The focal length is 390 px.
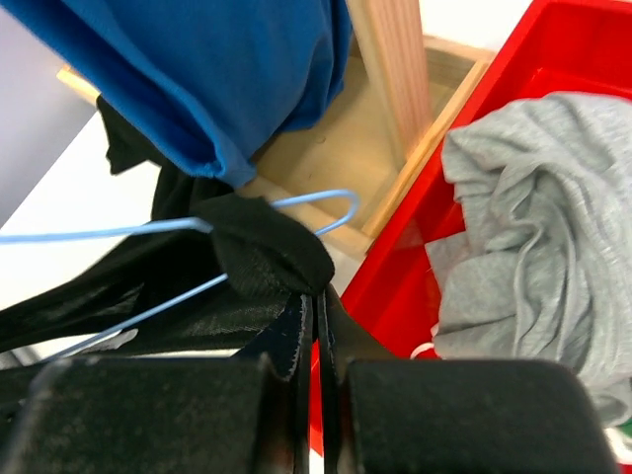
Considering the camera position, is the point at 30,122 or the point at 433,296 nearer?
the point at 433,296

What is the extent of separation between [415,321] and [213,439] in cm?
33.3

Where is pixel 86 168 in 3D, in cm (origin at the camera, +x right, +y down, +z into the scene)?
(-34.2, -10.7, 56.1)

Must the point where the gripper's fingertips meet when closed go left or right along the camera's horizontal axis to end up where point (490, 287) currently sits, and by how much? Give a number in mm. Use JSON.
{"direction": "right", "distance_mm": 109}

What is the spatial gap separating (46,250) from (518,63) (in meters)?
0.607

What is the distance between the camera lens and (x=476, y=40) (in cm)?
44.5

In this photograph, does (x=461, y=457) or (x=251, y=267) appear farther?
(x=251, y=267)

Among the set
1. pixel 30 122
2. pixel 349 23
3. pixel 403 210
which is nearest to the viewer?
pixel 403 210

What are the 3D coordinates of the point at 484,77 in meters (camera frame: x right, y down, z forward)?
(0.142, -0.142, 0.332)

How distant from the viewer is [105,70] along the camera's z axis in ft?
0.568

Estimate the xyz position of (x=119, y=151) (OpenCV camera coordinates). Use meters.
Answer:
(-0.278, -0.125, 0.534)

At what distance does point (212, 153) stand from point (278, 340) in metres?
0.165

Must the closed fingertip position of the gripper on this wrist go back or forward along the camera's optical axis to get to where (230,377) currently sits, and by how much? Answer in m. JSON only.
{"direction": "back", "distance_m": 0.116}

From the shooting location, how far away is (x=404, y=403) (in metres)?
0.032

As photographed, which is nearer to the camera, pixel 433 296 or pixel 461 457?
pixel 461 457

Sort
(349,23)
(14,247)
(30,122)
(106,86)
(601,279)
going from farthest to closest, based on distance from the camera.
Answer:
(30,122) > (14,247) > (349,23) > (601,279) > (106,86)

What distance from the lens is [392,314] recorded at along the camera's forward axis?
352 mm

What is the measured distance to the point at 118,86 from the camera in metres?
0.180

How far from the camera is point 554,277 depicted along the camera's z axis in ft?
0.693

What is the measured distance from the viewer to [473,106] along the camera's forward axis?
1.068 ft

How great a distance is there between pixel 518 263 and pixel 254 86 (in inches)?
8.32

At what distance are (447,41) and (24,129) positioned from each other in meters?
0.612

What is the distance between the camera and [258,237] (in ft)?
0.473

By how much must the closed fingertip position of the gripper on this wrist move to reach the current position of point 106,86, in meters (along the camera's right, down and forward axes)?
(-0.097, -0.091, 0.027)

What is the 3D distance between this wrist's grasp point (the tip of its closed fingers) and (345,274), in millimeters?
238

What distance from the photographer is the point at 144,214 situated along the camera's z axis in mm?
494

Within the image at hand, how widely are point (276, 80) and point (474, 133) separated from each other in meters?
0.151
